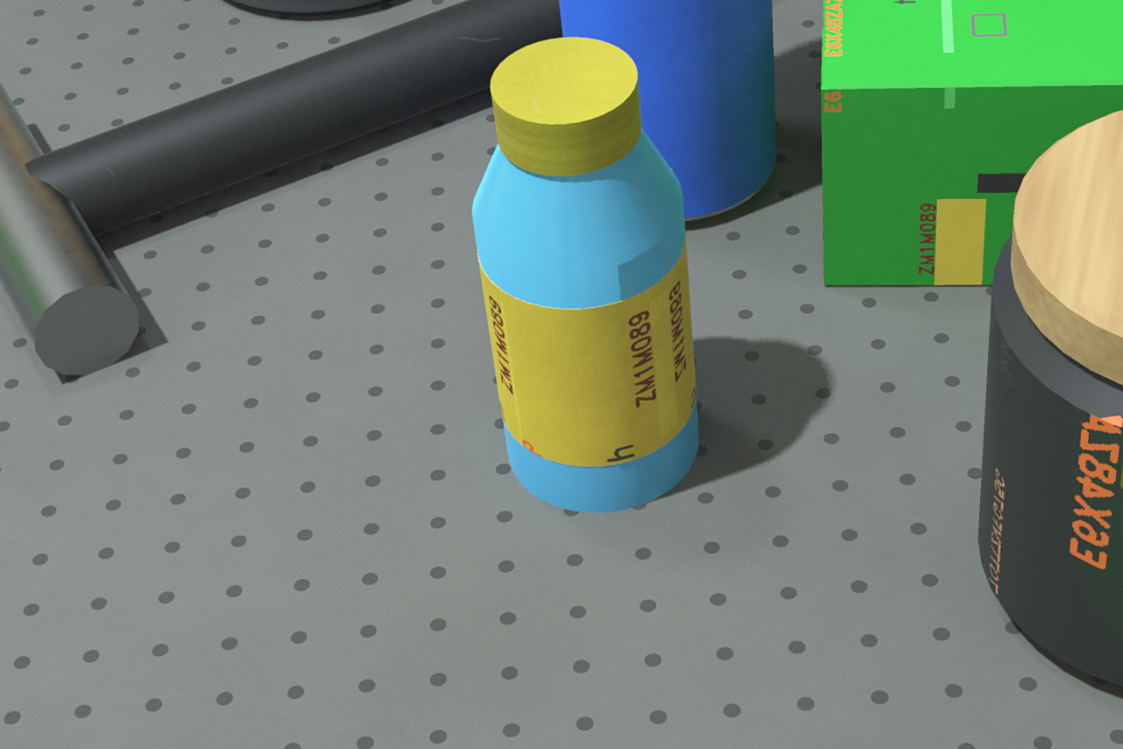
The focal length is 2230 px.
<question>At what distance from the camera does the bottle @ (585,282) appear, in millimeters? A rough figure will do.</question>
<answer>roughly 459 millimeters</answer>
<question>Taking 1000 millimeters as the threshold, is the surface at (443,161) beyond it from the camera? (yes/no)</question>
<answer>no</answer>
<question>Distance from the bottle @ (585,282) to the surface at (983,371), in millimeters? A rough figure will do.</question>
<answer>roughly 119 millimeters</answer>
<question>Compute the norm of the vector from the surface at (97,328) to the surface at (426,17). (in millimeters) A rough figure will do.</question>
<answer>roughly 133 millimeters</answer>
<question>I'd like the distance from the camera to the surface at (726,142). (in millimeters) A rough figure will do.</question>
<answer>roughly 560 millimeters</answer>
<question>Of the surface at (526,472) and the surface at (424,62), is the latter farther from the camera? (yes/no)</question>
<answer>yes</answer>
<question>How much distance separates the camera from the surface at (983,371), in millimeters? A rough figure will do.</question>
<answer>roughly 529 millimeters</answer>
